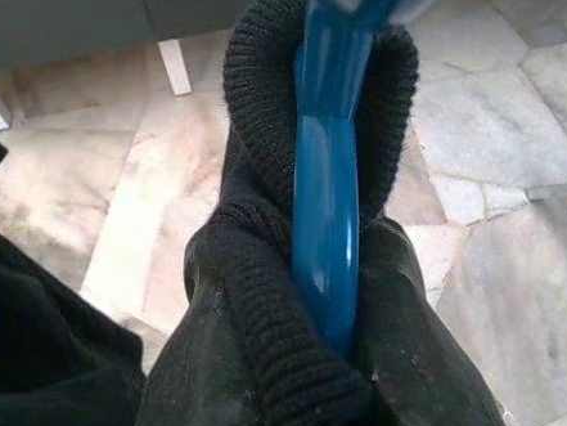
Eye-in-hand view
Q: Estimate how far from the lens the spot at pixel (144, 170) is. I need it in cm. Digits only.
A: 96.8
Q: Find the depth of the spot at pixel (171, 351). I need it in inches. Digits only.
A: 2.6
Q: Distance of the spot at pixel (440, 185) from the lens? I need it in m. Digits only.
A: 0.919
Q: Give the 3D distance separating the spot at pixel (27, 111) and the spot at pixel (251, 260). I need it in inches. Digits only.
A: 46.4
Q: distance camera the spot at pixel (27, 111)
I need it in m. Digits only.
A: 1.087
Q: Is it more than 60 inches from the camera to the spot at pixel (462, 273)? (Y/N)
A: N
